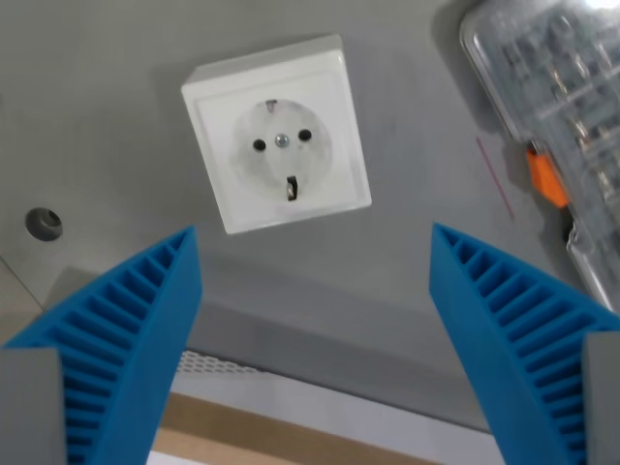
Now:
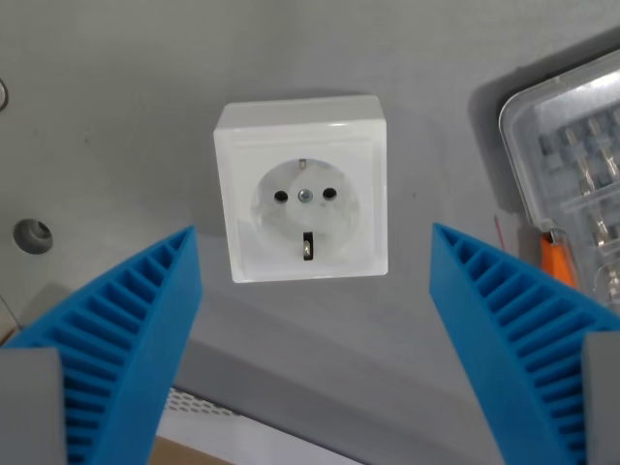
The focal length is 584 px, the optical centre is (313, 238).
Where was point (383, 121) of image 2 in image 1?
[341, 50]
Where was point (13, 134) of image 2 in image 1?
[6, 129]
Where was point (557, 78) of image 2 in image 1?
out of view
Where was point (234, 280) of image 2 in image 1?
[227, 231]
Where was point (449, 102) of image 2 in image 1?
[410, 29]
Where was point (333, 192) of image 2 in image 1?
[308, 133]
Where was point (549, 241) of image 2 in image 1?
[533, 153]
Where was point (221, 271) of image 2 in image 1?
[221, 233]
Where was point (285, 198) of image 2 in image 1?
[263, 146]
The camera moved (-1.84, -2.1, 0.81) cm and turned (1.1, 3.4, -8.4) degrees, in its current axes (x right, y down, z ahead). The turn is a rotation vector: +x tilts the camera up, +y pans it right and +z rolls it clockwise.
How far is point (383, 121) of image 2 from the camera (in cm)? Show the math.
Same point in image 1: (341, 50)
Lens distortion: small
Corrected for the turn = (341, 50) rotated by (-1.1, -3.4, 8.4) degrees = (332, 66)
Disparity in y = 66 - 121 = -55 px
Pixels from centre = 66 - 238 = -172 px
Depth = (focal length * move down - pixels from centre * move ahead) / disparity = (584 * (-2.1) - (-172) * 0.81) / (-55) = (-1226.4 - (-139.32)) / (-55) = -1087.08 / (-55) = 19.8 cm
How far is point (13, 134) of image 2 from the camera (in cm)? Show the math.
Same point in image 1: (6, 129)
Lens distortion: small
Corrected for the turn = (6, 129) rotated by (-1.1, -3.4, 8.4) degrees = (-19, 90)
Disparity in y = 90 - 134 = -44 px
Pixels from centre = 90 - 238 = -148 px
Depth = (focal length * move down - pixels from centre * move ahead) / disparity = (584 * (-2.1) - (-148) * 0.81) / (-44) = (-1226.4 - (-119.88)) / (-44) = -1106.52 / (-44) = 25.1 cm
